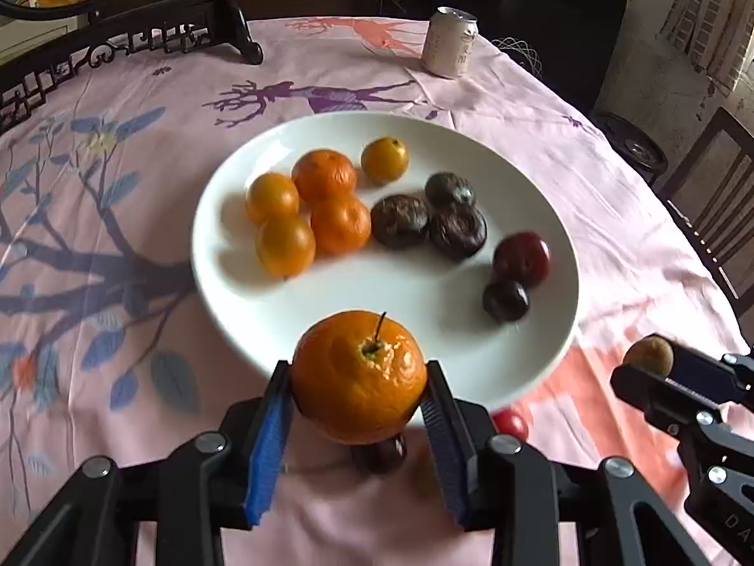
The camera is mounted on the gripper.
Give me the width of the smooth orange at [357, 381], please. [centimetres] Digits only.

3.6

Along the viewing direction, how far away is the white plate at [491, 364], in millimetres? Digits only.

214

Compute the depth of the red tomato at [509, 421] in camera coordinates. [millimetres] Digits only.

179

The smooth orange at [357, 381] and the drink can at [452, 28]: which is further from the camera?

drink can

